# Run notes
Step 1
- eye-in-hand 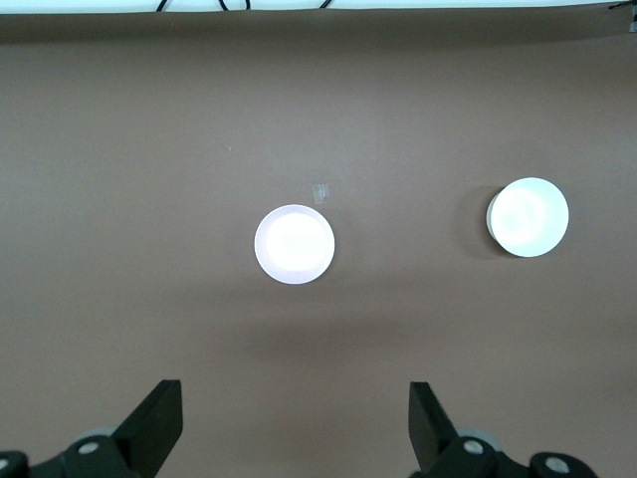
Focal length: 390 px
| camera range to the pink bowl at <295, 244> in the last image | 24.4 in |
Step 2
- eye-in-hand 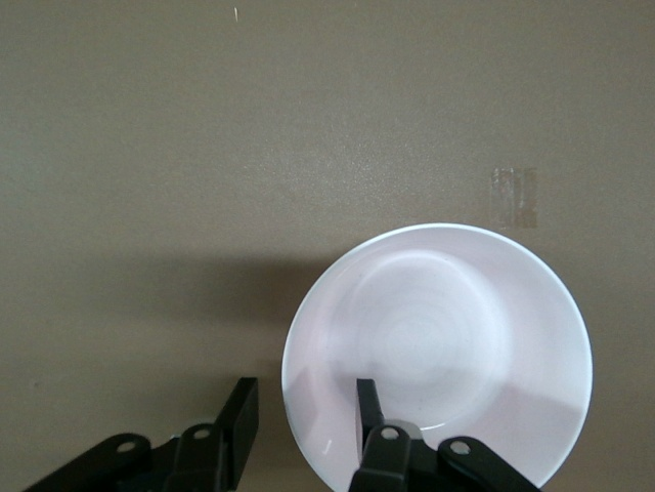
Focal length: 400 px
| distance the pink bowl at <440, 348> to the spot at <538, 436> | 2.1 in |
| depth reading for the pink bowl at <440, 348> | 7.6 in |
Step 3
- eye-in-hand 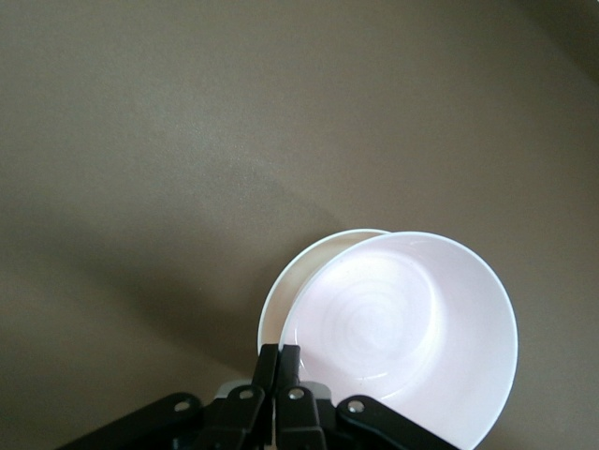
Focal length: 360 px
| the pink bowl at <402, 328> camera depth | 8.2 in |
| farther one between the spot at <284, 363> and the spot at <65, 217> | the spot at <65, 217> |
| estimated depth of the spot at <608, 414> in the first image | 25.4 in |
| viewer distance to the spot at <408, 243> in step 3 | 7.5 in |
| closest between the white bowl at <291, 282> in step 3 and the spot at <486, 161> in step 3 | the white bowl at <291, 282> in step 3 |
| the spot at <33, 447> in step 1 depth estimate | 25.5 in |
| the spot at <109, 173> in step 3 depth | 8.2 in |
